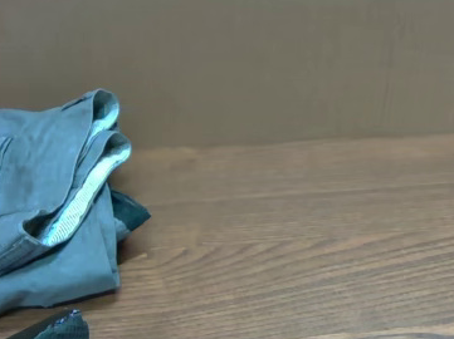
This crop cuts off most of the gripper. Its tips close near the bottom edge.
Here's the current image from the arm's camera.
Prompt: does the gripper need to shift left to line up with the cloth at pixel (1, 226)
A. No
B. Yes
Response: B. Yes

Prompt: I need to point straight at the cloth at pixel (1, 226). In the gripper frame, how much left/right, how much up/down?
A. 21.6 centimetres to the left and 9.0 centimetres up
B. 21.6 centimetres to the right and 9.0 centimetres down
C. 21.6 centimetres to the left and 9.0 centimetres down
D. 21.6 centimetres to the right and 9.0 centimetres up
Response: C. 21.6 centimetres to the left and 9.0 centimetres down

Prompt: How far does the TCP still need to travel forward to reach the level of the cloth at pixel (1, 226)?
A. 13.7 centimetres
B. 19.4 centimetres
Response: B. 19.4 centimetres

